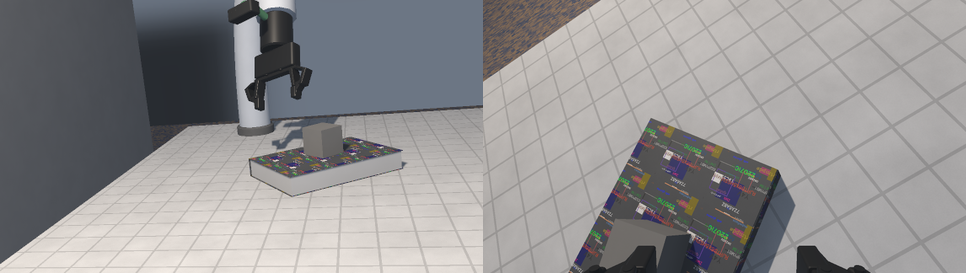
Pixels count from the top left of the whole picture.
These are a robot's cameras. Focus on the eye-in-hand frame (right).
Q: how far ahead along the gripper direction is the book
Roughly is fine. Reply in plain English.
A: Along where the gripper points, the separation between its tips and the book is 107mm.
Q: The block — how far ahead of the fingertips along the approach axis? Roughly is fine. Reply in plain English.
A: The fingertips would draw level with the block after a forward move of 56mm.
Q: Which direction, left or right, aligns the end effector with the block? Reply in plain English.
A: The block is positioned to the gripper's left.
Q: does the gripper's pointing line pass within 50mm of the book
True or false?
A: True
